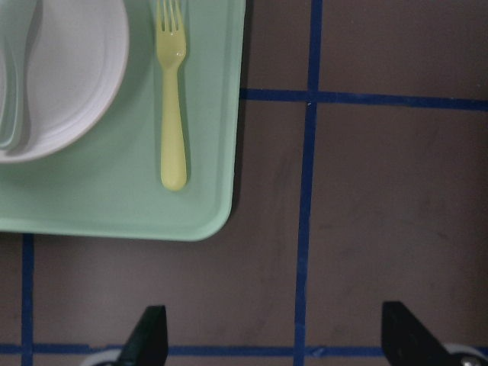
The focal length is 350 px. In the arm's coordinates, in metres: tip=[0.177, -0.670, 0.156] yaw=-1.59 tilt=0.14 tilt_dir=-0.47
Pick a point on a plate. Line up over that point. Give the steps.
Plate: at (78, 46)
Spot straight below the gripper: (248, 249)
Gap right in the image ≈ -0.147 m
Gap up in the image ≈ 0.187 m
Image right, in the arm's axes = (cos(yaw), sin(yaw)) = (cos(-1.59), sin(-1.59)) = (-0.019, -1.000)
Image up, in the arm's axes = (-sin(yaw), cos(yaw)) = (1.000, -0.019)
Move = gap right × image right + gap up × image up = -0.147 × (-0.019, -1.000) + 0.187 × (1.000, -0.019) = (0.190, 0.143) m
Target = tip + move = (0.177, -0.670) + (0.190, 0.143) = (0.367, -0.527) m
Distance to move = √(0.190² + 0.143²) = 0.238 m
Lined up to begin with (within 0.02 m)? 0.238 ≥ 0.02, so no
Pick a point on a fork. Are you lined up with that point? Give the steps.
Fork: at (170, 27)
Spot straight below the gripper: (248, 249)
Gap right in the image ≈ -0.067 m
Gap up in the image ≈ 0.206 m
Image right, in the arm's axes = (cos(yaw), sin(yaw)) = (cos(-1.59), sin(-1.59)) = (-0.019, -1.000)
Image up, in the arm's axes = (-sin(yaw), cos(yaw)) = (1.000, -0.019)
Move = gap right × image right + gap up × image up = -0.067 × (-0.019, -1.000) + 0.206 × (1.000, -0.019) = (0.207, 0.063) m
Target = tip + move = (0.177, -0.670) + (0.207, 0.063) = (0.384, -0.607) m
Distance to move = √(0.207² + 0.063²) = 0.216 m
Lined up (within 0.02 m)? 0.216 ≥ 0.02, so no
